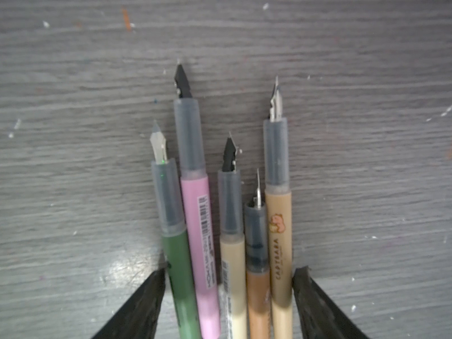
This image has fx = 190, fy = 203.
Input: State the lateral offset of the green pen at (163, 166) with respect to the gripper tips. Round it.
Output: 3 centimetres left
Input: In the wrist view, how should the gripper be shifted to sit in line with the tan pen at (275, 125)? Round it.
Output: 2 centimetres right, then 7 centimetres up
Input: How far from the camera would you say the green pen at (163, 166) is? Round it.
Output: 8 centimetres
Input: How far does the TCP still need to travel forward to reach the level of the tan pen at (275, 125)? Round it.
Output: 2 centimetres
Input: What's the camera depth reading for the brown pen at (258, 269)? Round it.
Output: 9 centimetres
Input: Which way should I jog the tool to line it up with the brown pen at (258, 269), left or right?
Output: Right
